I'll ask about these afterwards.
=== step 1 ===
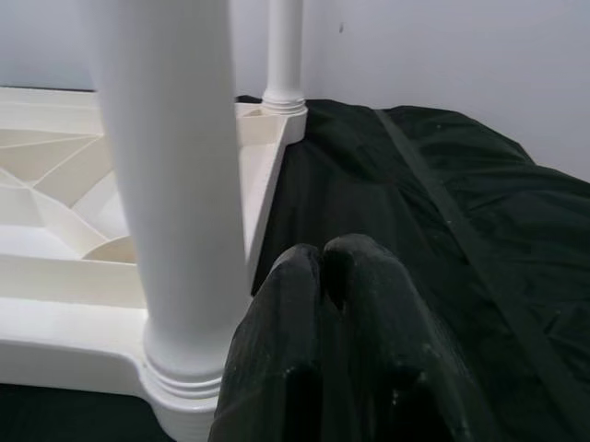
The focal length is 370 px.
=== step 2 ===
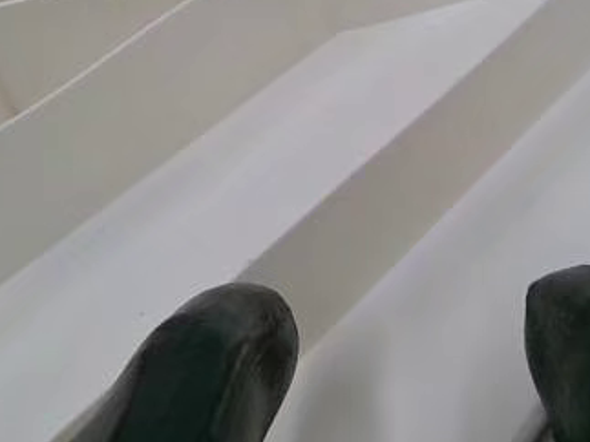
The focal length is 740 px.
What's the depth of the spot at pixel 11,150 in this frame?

162 mm

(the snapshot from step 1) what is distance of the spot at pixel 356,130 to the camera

428 mm

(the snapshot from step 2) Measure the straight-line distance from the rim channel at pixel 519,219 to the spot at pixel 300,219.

50 mm

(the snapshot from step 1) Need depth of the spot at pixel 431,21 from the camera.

462 mm

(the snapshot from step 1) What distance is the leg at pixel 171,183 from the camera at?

99 mm

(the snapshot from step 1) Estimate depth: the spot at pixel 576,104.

480 mm

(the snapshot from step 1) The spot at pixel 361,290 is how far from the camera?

70 mm

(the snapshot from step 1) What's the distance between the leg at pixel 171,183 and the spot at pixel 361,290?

58 mm

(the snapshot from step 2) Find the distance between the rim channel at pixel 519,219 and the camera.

153 mm

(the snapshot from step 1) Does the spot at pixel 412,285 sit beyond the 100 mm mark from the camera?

no

